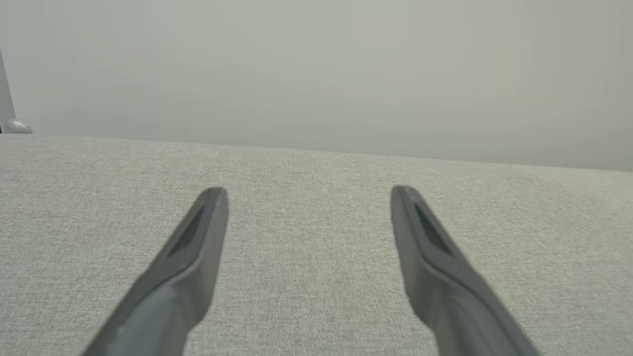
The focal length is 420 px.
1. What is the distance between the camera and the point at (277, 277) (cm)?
Roughly 28.1 cm
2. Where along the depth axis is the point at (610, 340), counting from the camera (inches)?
Roughly 11.1 in
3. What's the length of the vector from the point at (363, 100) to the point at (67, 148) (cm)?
Roughly 44.8 cm
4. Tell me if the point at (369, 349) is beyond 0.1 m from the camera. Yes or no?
Yes
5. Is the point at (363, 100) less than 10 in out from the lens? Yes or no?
No
